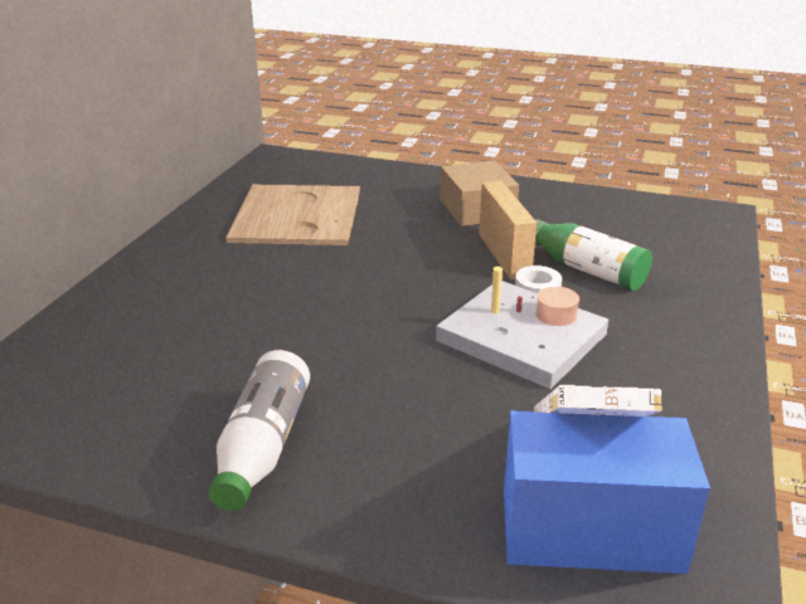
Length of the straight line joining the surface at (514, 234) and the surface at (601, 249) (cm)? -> 10 centimetres
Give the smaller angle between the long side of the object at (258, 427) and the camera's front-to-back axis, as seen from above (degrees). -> 8 deg
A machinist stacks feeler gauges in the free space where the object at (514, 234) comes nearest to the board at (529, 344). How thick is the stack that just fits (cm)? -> 4 centimetres
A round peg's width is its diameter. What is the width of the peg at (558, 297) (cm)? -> 4 centimetres
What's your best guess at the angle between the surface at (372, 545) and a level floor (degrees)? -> 0 deg
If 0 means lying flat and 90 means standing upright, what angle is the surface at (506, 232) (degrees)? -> 90 deg
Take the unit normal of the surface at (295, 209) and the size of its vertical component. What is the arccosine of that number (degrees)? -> 5 deg
